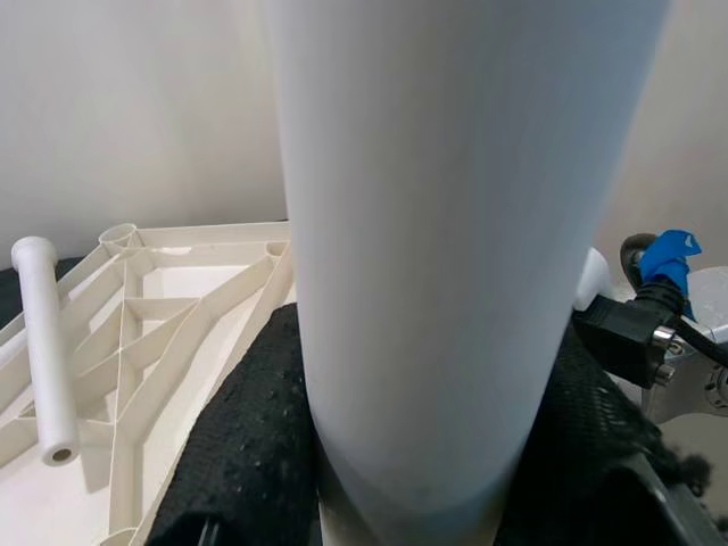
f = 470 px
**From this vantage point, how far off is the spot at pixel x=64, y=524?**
325 mm

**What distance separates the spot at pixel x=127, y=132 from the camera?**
639 mm

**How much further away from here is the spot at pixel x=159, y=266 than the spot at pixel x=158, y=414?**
228 mm

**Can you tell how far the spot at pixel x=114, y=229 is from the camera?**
671 mm

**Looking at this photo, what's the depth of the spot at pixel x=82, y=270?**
598 mm

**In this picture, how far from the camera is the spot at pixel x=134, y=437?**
375 mm

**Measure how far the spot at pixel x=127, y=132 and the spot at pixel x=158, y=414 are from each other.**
421 mm

